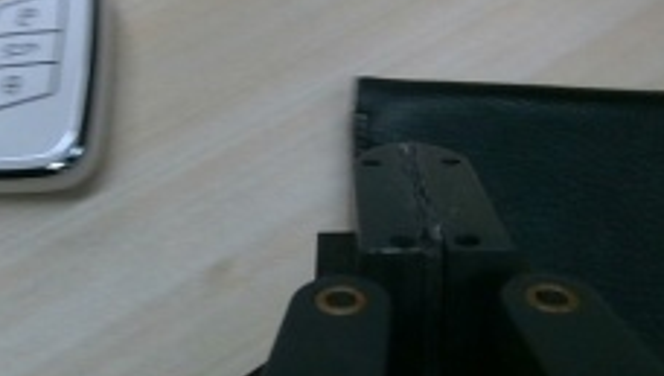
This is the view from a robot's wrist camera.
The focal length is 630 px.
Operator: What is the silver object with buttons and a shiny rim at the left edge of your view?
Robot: A car key fob
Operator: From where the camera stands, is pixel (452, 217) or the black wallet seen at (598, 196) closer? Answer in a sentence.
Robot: It looks like pixel (452, 217) is nearer.
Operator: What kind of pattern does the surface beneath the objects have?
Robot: Light wood grain
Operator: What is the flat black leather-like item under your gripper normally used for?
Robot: It looks like a wallet, which is normally used for carrying money and cards.
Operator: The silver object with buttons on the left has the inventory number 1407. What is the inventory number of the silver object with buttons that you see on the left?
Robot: Its inventory number is 1407.
